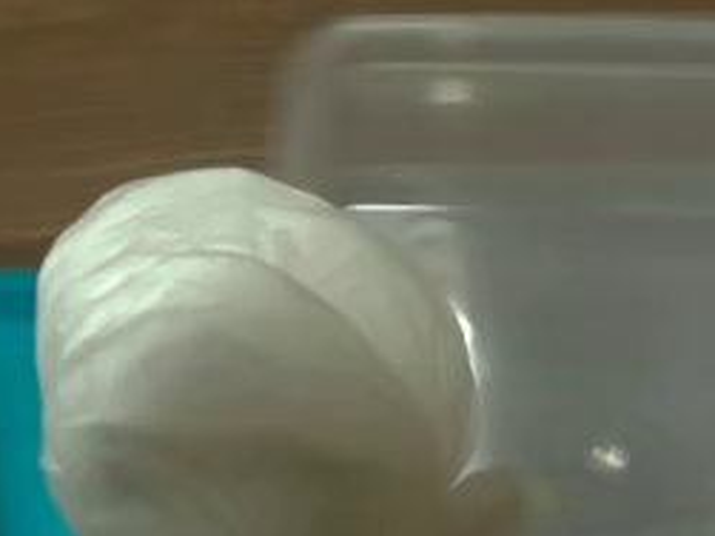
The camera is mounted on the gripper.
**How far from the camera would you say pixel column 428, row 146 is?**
11.0 inches.

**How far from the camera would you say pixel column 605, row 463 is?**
11.5 inches.

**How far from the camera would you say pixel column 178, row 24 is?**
13.2 inches.

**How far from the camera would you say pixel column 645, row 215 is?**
12.4 inches.

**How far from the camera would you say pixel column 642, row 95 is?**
9.7 inches.

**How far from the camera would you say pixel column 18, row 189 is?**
12.5 inches.

